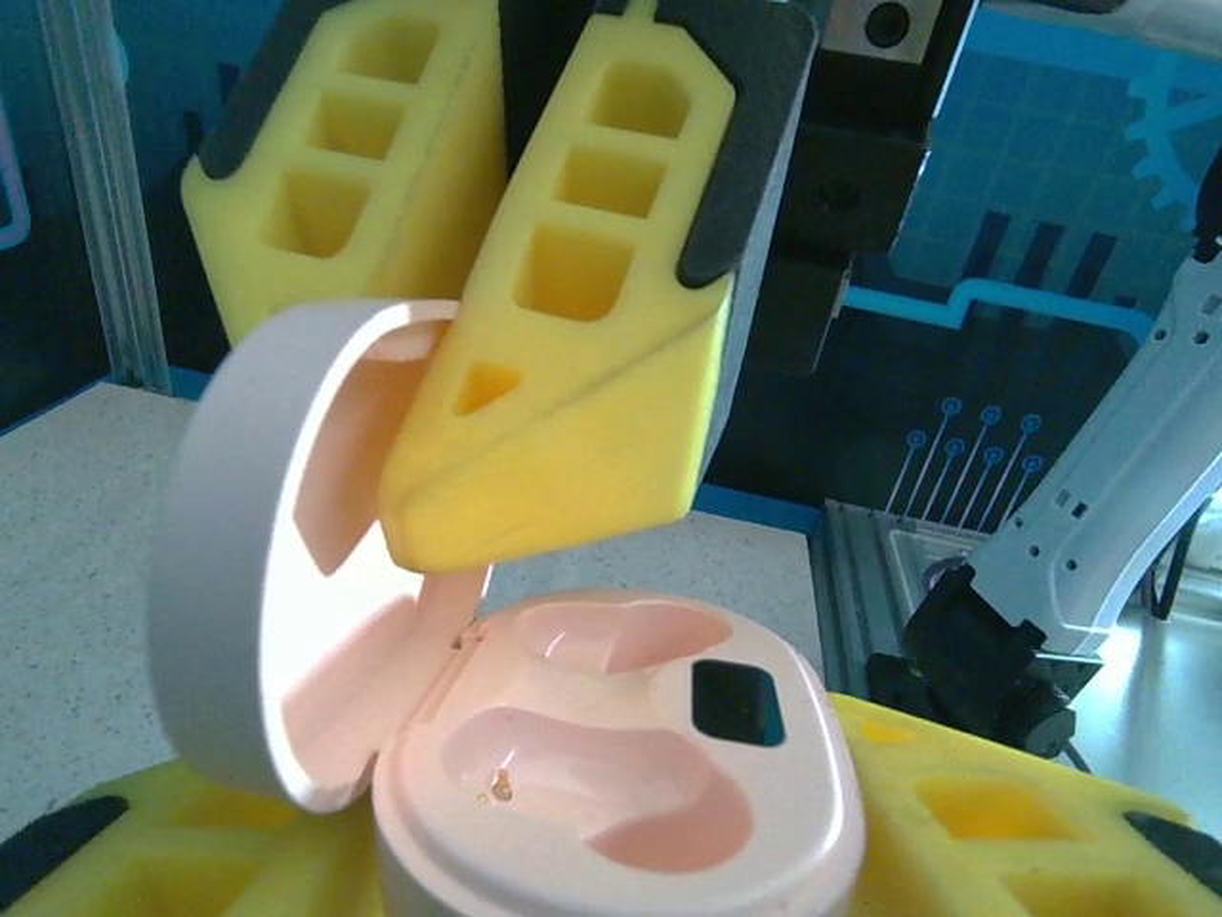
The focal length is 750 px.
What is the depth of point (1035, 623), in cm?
36.3
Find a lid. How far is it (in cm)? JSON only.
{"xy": [302, 444], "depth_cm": 4.4}
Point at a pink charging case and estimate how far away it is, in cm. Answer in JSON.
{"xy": [600, 749], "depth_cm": 6.3}
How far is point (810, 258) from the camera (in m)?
0.12
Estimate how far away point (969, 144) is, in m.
0.57
